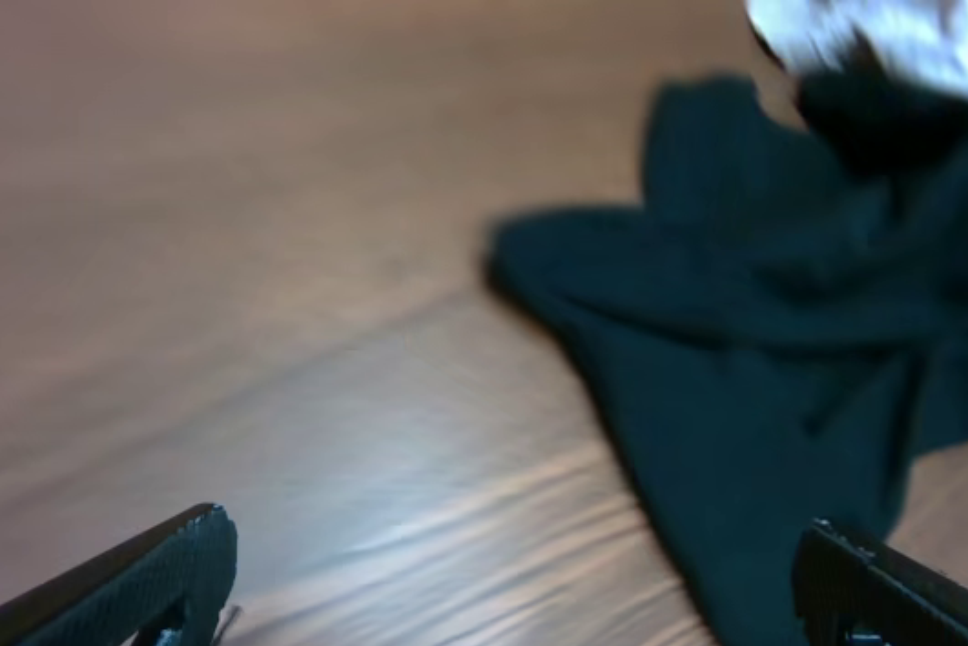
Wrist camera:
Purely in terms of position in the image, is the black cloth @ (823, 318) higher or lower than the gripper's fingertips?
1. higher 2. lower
1. higher
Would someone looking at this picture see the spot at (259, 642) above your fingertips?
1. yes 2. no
2. no
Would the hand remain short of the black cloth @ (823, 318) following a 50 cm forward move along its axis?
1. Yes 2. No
2. No
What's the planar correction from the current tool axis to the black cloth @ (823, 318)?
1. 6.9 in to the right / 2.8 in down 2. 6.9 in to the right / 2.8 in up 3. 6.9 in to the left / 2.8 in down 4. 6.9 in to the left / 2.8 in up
1. 6.9 in to the right / 2.8 in down
